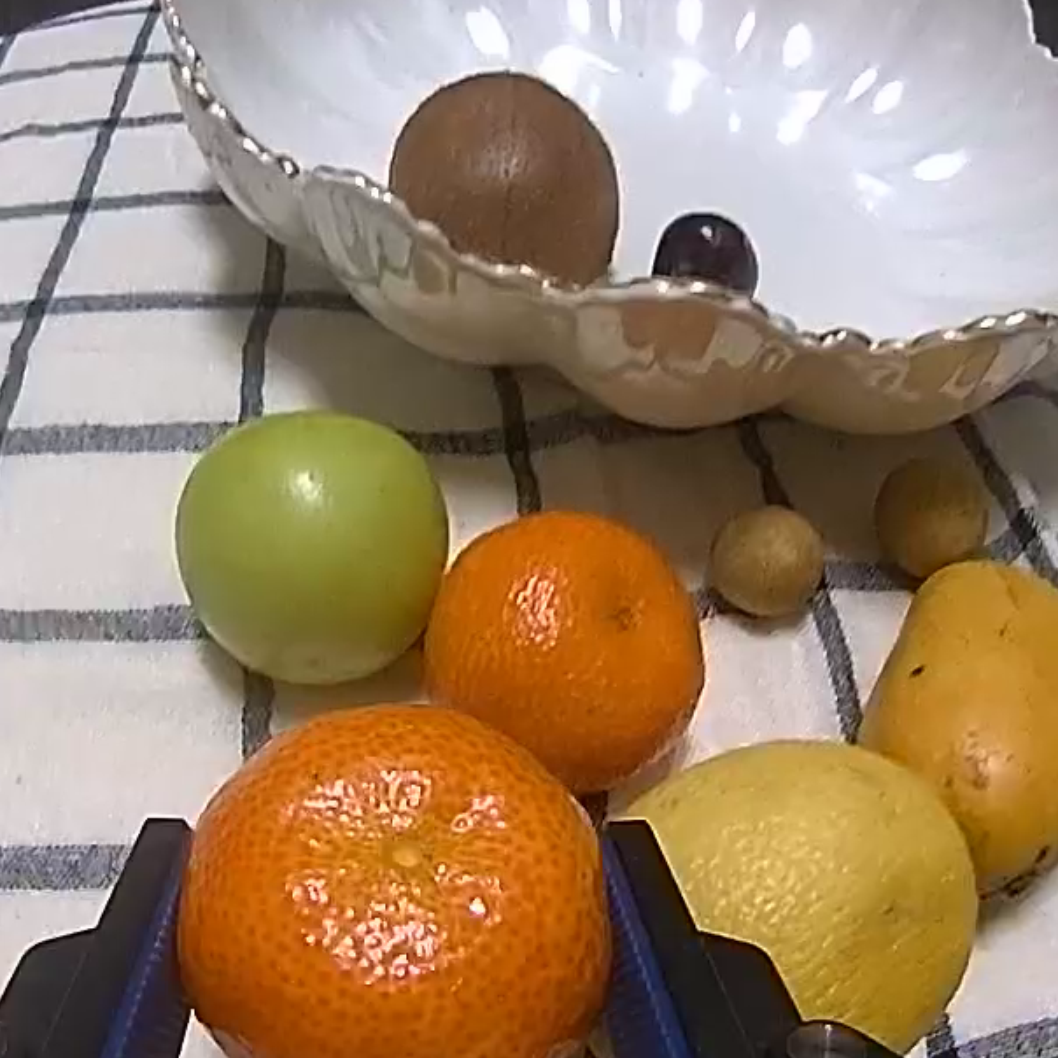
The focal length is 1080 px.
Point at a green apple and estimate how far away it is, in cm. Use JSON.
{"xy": [312, 547], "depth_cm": 17.3}
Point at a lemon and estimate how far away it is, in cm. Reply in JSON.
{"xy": [820, 892], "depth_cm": 12.0}
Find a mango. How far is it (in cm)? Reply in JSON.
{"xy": [1004, 726], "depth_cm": 15.6}
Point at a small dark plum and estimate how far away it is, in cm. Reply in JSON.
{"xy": [710, 253], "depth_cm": 24.4}
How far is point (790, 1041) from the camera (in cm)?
7.4
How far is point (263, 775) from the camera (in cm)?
10.5
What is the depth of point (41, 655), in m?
0.21
